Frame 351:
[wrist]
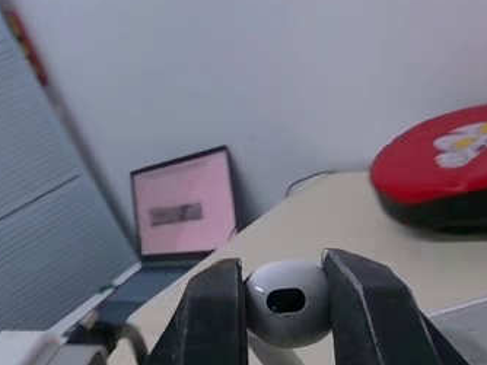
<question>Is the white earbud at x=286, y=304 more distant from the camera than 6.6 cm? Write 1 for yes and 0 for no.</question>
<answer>1</answer>
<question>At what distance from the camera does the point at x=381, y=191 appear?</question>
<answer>I'd estimate 59.9 cm.</answer>
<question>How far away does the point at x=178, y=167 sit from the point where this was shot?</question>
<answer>About 108.2 cm.</answer>
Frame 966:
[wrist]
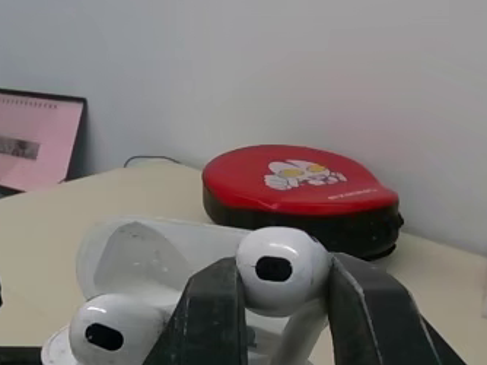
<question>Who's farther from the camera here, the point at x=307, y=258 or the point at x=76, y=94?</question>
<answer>The point at x=76, y=94 lies farther out.</answer>
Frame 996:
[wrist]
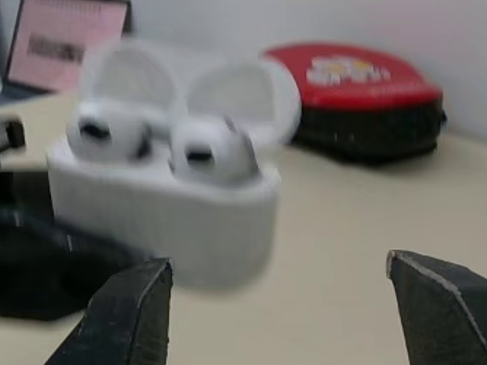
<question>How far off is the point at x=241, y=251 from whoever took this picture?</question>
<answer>It's about 12.2 cm away.</answer>
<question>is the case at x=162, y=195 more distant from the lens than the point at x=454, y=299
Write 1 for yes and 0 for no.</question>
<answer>1</answer>
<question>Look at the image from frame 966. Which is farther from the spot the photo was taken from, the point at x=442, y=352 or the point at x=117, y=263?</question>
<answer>Looks like the point at x=117, y=263.</answer>
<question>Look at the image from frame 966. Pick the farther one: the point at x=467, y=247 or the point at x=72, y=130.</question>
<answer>The point at x=72, y=130 is further.</answer>
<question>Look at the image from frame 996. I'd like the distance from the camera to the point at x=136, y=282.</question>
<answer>The point at x=136, y=282 sits about 8.4 cm away.</answer>
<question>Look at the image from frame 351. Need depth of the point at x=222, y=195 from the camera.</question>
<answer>It's 102.1 cm away.</answer>
